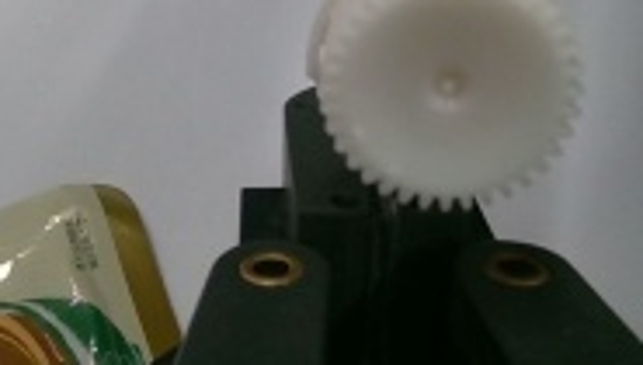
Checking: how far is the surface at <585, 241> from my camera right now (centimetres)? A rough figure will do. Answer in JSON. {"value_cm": 22}
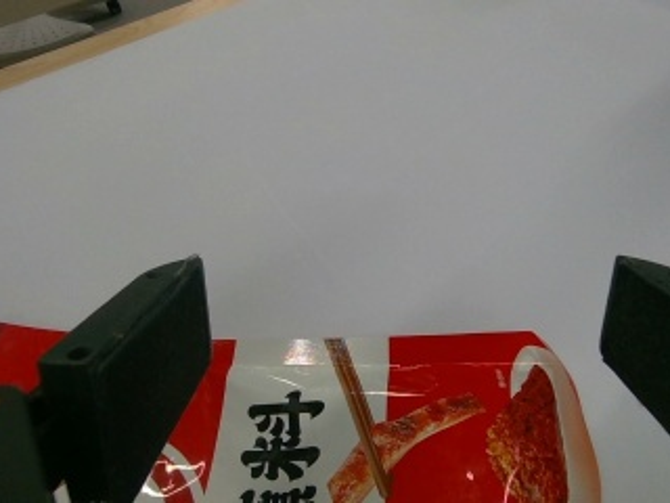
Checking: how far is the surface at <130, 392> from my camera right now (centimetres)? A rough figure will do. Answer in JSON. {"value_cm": 7}
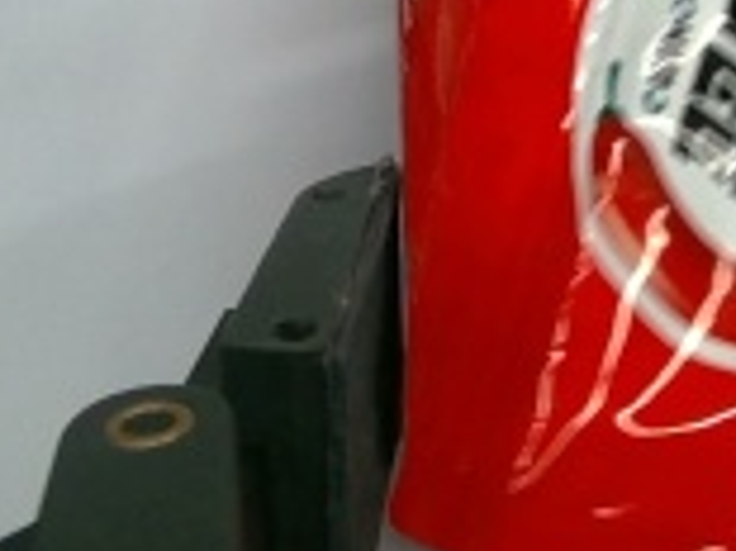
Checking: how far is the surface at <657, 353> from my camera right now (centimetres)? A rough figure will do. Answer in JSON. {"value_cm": 14}
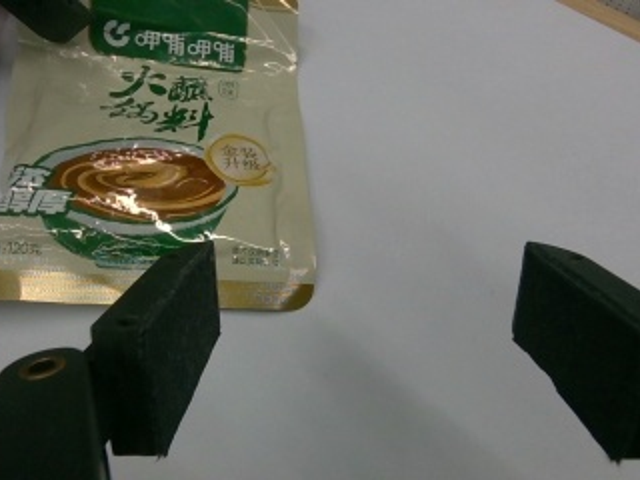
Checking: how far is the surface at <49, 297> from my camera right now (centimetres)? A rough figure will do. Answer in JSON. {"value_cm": 14}
